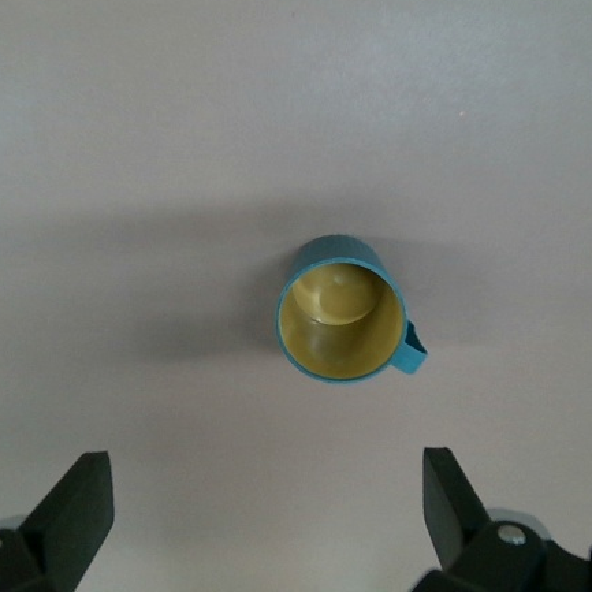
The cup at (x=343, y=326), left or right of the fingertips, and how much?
right by 4.5 cm

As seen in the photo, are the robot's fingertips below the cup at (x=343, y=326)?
yes

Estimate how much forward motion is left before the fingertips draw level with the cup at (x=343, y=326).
25.1 cm

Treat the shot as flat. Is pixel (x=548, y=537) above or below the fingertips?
below

